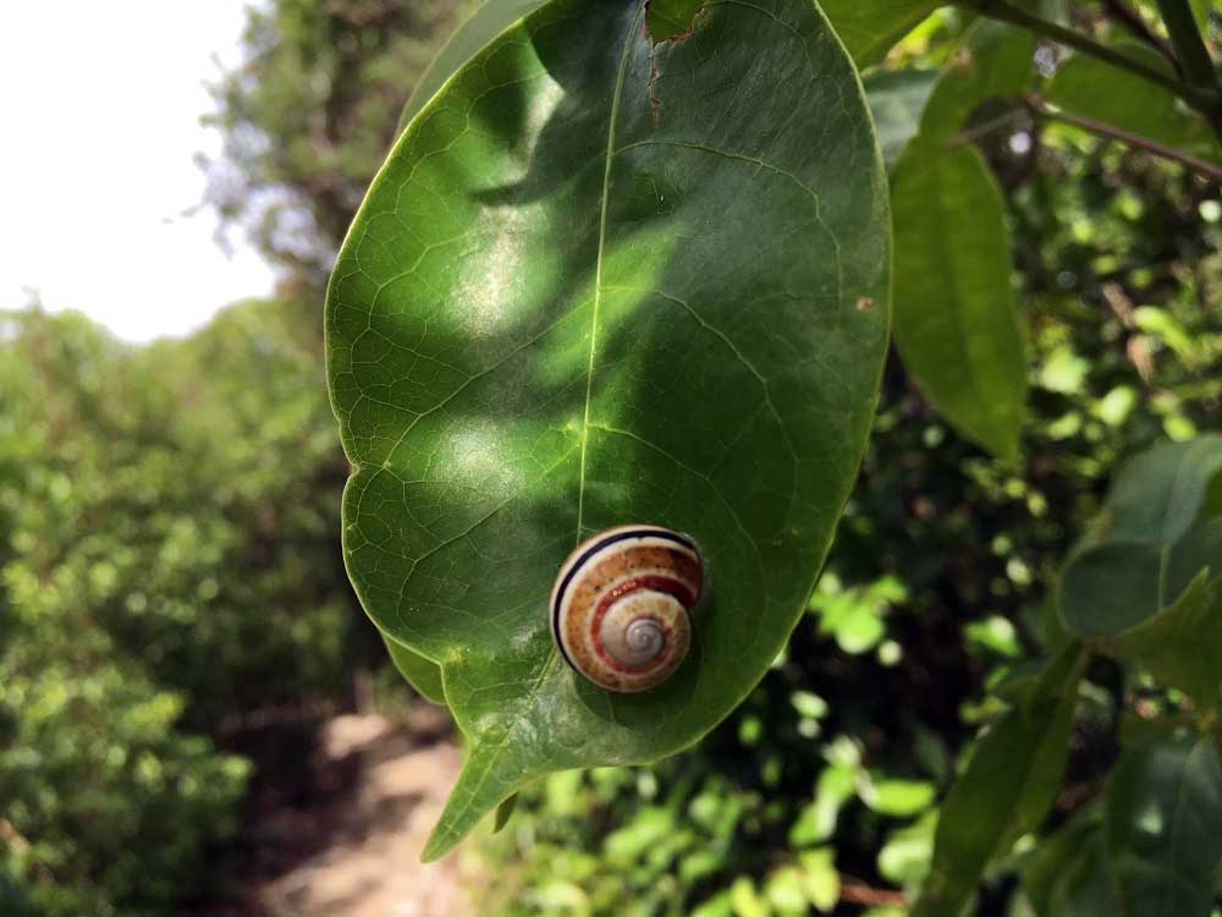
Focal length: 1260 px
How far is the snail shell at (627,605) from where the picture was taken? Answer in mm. 140
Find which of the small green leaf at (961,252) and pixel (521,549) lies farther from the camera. small green leaf at (961,252)
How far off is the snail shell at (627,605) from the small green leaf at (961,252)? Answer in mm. 126
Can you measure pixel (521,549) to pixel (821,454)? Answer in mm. 34
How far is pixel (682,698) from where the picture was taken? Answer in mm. 136
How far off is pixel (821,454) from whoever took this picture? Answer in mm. 129
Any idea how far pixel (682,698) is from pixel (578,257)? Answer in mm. 50
